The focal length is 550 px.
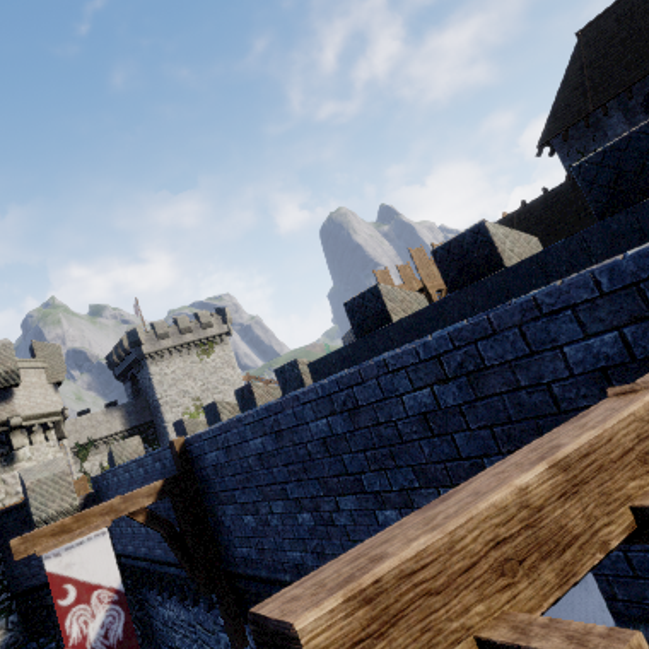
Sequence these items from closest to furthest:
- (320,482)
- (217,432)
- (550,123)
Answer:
1. (320,482)
2. (217,432)
3. (550,123)

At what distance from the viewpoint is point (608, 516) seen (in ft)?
6.38

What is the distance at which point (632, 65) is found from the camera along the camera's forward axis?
28761 millimetres

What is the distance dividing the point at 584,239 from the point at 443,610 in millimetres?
7235

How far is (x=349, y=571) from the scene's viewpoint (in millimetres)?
1484

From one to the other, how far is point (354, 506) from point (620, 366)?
3871mm

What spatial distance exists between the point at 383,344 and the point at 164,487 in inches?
203

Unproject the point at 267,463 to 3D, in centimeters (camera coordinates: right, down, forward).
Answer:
(-91, 210, 847)

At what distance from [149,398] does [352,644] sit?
57404mm

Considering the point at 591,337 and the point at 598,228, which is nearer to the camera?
the point at 591,337

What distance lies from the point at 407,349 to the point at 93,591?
7408 millimetres

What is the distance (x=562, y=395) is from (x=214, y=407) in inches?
657

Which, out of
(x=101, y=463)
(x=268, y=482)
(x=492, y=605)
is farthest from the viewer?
(x=101, y=463)

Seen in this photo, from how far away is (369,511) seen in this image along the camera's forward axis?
6.71 m

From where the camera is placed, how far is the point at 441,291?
98.2 feet

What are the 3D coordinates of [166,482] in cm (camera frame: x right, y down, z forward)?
(-315, 307, 1073)

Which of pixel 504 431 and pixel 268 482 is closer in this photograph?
pixel 504 431

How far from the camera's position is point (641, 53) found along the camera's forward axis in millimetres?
28549

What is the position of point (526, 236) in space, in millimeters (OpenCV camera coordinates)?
(3556, -1603, 10040)

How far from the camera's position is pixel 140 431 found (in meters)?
55.0

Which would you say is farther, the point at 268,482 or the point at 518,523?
the point at 268,482

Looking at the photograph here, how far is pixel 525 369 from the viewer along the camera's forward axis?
4.63 m

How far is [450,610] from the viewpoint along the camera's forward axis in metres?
1.50
